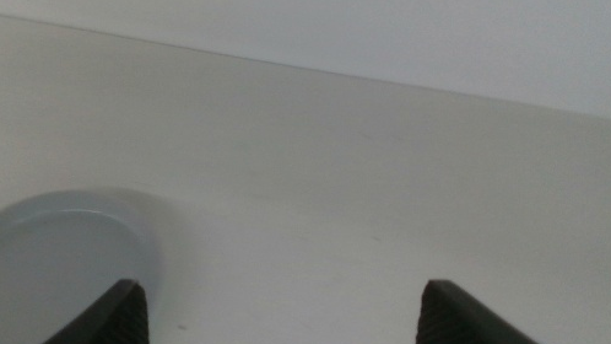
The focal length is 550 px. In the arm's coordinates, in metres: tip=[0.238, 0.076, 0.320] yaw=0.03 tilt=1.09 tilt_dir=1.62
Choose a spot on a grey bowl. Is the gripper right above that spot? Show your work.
Grey bowl: pixel (33, 269)
Spot straight below the gripper: below the picture
Gap right in the picture ≈ -0.210 m
Gap up in the picture ≈ 0.202 m
Picture right, in the arm's axes = (cos(yaw), sin(yaw)) = (cos(0.03), sin(0.03)) = (1.000, 0.030)
Picture up, in the arm's axes = (-sin(yaw), cos(yaw)) = (-0.030, 1.000)
Move = gap right · picture right + gap up · picture up = -0.210 · (1.000, 0.030) + 0.202 · (-0.030, 1.000) = (-0.216, 0.196) m
Goal = tip + move = (0.238, 0.076) + (-0.216, 0.196) = (0.022, 0.272) m
Length of the move = √((-0.216)² + 0.196²) = 0.292 m
Lined up (within 0.02 m)? 0.292 ≥ 0.02, so no
